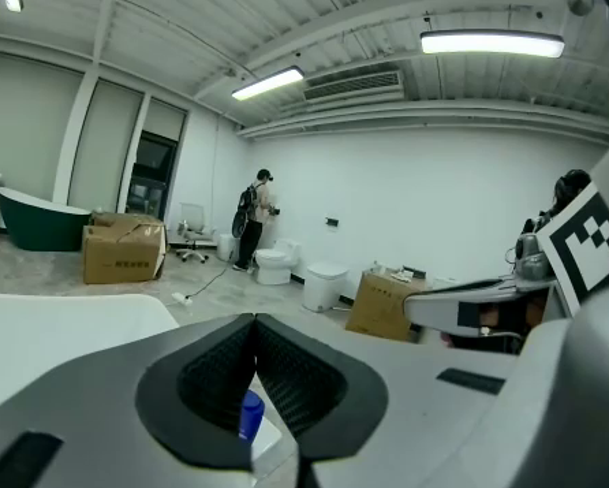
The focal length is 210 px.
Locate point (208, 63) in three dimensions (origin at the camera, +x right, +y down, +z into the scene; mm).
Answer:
(-1182, -2448, 1951)

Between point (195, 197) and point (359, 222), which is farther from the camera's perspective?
point (195, 197)

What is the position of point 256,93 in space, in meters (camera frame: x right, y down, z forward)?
(-0.553, -1.965, 2.223)

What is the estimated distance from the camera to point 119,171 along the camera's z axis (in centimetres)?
221.4

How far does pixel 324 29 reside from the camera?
128.0 cm

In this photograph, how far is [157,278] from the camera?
1887 mm

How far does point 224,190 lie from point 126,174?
6.102ft

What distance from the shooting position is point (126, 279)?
5.075 feet

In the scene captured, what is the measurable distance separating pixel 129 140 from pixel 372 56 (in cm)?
354.5

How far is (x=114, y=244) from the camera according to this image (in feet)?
4.440

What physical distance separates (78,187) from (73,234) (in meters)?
0.889

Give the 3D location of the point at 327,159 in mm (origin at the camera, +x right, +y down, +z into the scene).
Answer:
(385, -1300, 3087)

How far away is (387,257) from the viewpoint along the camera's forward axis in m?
2.660

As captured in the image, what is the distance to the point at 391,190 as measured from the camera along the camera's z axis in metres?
2.625

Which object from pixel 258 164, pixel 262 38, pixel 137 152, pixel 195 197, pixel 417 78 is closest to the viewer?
pixel 262 38

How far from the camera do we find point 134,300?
0.634 metres

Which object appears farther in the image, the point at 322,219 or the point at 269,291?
the point at 322,219

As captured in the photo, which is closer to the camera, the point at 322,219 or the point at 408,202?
the point at 408,202

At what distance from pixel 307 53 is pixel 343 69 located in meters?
0.440

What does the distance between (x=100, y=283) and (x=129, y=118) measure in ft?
8.593

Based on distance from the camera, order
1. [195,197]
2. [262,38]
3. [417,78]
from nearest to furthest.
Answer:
[262,38], [417,78], [195,197]

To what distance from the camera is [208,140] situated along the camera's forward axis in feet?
10.509

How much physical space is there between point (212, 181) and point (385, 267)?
320.3cm
